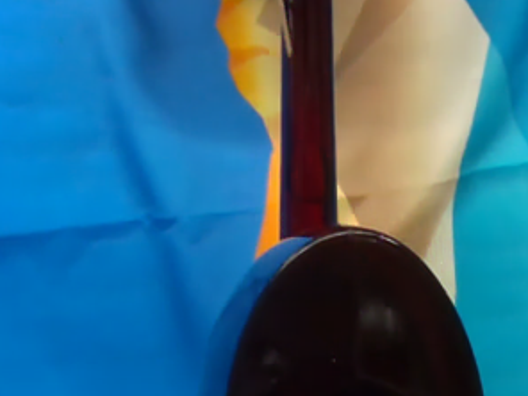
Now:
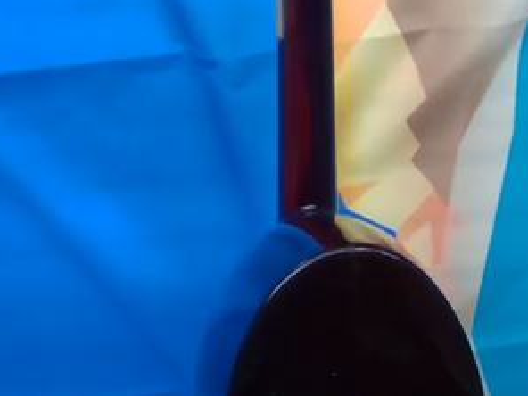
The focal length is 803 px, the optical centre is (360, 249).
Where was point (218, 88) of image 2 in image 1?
[174, 250]
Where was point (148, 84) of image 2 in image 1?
[106, 248]
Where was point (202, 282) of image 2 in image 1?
out of view
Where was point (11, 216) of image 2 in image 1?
out of view
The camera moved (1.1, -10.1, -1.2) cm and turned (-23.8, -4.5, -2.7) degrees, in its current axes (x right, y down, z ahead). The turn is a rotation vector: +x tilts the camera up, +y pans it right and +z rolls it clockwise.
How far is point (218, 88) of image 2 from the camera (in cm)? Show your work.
In image 1: (174, 250)
Lens distortion: small
With the camera's turn undone = (174, 250) rotated by (23.8, 4.5, 2.7) degrees = (235, -110)
Parallax in y = -110 − 88 = -198 px
Pixels from centre = -110 − 249 = -359 px
Depth = (focal length × move down − pixels from centre × move ahead) ÷ parallax = (803 × (-10.1) − (-359) × (-1.2)) ÷ (-198) = (-8110.3 − 430.8) ÷ (-198) = -8541.1 ÷ (-198) = 43.1 cm
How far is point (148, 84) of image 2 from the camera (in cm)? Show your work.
In image 1: (106, 248)
Lens distortion: small
With the camera's turn undone = (106, 248) rotated by (23.8, 4.5, 2.7) degrees = (163, -114)
Parallax in y = -114 − 84 = -198 px
Pixels from centre = -114 − 249 = -363 px
Depth = (focal length × move down − pixels from centre × move ahead) ÷ parallax = (803 × (-10.1) − (-363) × (-1.2)) ÷ (-198) = (-8110.3 − 435.6) ÷ (-198) = -8545.9 ÷ (-198) = 43.2 cm
